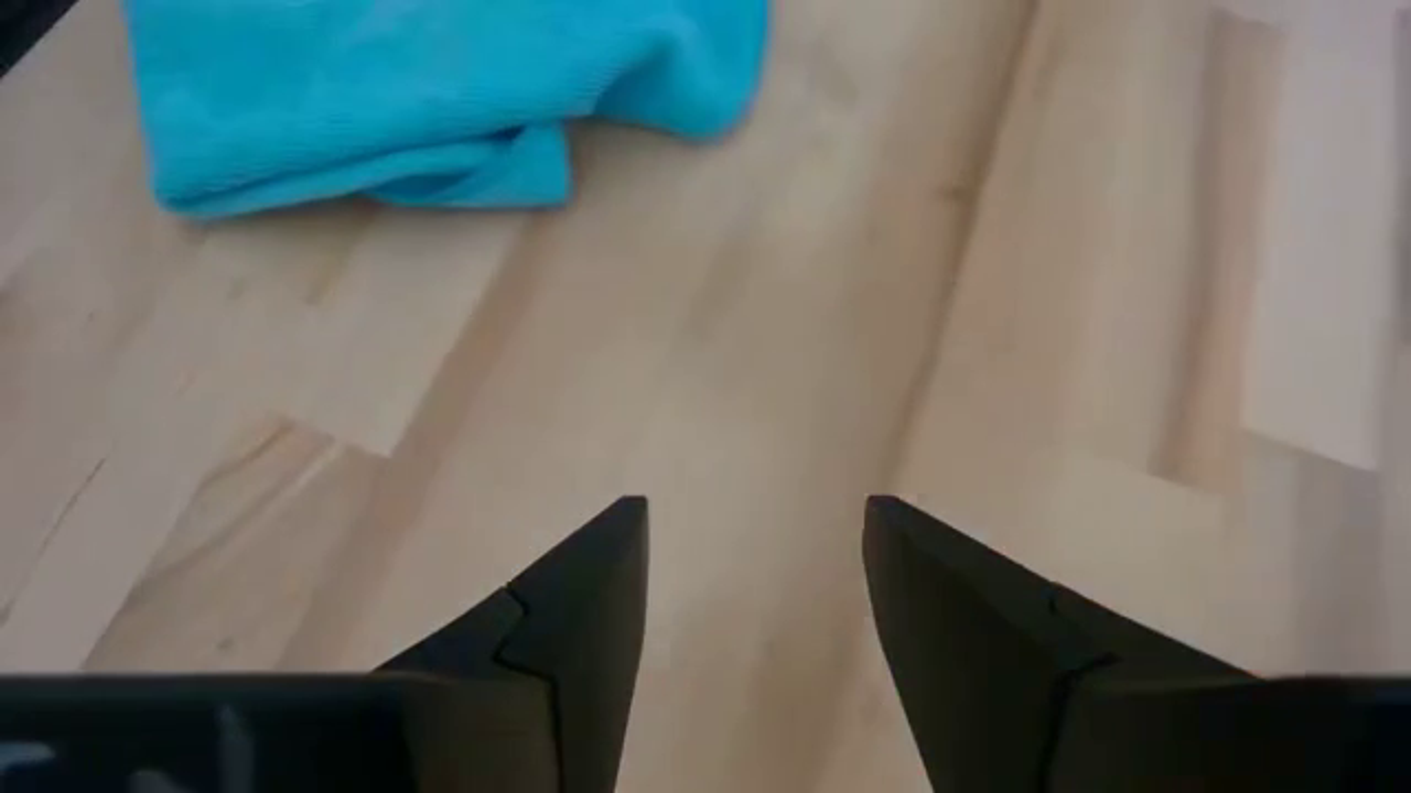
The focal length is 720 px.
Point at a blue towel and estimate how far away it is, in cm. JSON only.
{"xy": [400, 100], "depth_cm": 21.7}
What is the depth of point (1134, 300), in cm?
23.6
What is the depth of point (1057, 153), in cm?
25.6
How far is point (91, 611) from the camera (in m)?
0.191
